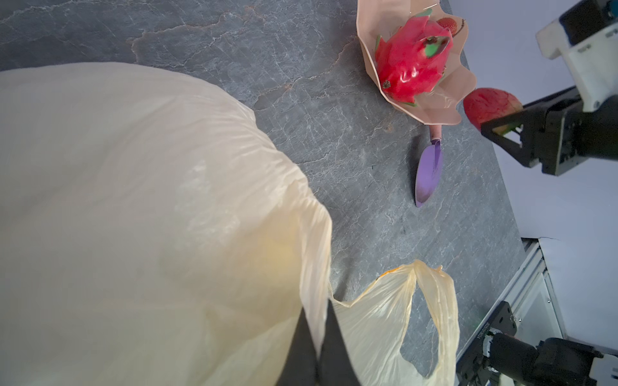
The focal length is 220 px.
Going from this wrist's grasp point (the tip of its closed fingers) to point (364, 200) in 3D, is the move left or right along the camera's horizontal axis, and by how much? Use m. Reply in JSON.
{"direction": "right", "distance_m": 0.081}

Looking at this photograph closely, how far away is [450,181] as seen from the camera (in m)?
0.426

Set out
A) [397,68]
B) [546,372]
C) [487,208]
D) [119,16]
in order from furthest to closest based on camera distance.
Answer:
[487,208] → [546,372] → [397,68] → [119,16]

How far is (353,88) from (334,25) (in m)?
0.094

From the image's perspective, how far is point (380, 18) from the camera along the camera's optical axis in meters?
0.351

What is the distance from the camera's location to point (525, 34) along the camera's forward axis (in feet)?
1.417

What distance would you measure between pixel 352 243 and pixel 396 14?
36.4 cm

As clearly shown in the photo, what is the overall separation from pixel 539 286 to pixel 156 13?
89.5 cm

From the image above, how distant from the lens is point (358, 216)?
322mm

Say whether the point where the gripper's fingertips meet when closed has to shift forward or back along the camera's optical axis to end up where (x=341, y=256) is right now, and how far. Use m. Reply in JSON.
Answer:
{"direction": "forward", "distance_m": 0.209}

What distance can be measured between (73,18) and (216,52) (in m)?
0.123

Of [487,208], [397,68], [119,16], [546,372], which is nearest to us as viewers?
[119,16]

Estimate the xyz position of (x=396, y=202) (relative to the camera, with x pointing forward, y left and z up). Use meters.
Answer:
(0.358, -0.140, -0.018)

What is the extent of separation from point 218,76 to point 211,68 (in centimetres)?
1.1

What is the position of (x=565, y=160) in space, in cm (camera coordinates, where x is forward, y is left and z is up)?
(22.5, -26.3, 2.9)

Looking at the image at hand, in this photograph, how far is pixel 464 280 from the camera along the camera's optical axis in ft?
1.369

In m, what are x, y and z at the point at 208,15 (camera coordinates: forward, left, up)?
(0.256, 0.123, 0.193)

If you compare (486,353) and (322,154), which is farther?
(486,353)

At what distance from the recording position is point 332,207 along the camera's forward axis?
0.997ft

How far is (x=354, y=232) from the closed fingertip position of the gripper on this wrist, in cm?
23.2

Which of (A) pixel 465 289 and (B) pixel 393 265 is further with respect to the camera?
(A) pixel 465 289

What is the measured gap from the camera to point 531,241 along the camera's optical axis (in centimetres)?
57.5

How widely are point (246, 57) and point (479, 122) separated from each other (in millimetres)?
328

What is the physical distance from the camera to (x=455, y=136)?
0.450 m

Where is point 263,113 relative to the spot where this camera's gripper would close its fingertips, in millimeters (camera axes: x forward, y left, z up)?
(180, 61, 141)

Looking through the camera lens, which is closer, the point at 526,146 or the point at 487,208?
the point at 526,146

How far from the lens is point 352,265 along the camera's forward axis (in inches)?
12.22
